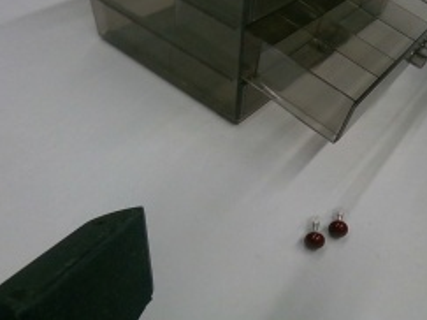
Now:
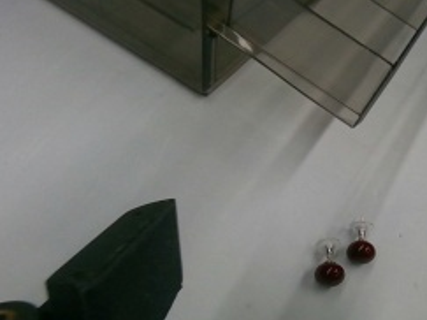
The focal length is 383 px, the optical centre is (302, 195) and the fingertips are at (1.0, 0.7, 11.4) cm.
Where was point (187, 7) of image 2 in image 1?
[228, 65]
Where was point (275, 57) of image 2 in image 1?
[288, 100]
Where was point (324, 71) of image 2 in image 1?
[322, 111]
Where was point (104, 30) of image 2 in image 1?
[170, 80]
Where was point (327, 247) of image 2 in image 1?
[314, 222]
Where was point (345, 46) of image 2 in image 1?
[336, 97]
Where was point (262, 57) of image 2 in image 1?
[279, 99]
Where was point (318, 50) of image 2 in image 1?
[318, 97]
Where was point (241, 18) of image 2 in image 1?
[264, 73]
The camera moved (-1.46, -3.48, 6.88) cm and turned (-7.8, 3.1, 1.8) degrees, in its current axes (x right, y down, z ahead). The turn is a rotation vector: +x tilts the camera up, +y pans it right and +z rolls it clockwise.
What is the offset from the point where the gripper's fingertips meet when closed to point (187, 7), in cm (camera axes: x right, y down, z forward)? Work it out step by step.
Same point in image 1: (228, 65)
Lens distortion: small, but the point shifts too little to triangulate reliably
Depth by eye ≈ 14.3 cm
Right of the camera = (x - centre x) × depth / focal length = (187 - 302) × 14.3 / 383 = -4.3 cm
Down from the camera = (y - centre y) × depth / focal length = (7 - 195) × 14.3 / 383 = -7.0 cm
Offset = (right, down, depth) - fingertips = (-4.3, -7.0, 14.3) - (1.0, 0.7, 11.4) = (-5.3, -7.7, 2.9) cm
Between the fingers? no
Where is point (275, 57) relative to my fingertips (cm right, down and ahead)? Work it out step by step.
Same point in image 1: (288, 100)
Lens distortion: small, but the point shifts too little to triangulate reliably
Depth by eye ≈ 14.7 cm
Right of the camera = (x - centre x) × depth / focal length = (275 - 302) × 14.7 / 383 = -1.0 cm
Down from the camera = (y - centre y) × depth / focal length = (57 - 195) × 14.7 / 383 = -5.3 cm
Offset = (right, down, depth) - fingertips = (-1.0, -5.3, 14.7) - (1.0, 0.7, 11.4) = (-2.0, -6.0, 3.3) cm
Between the fingers? no
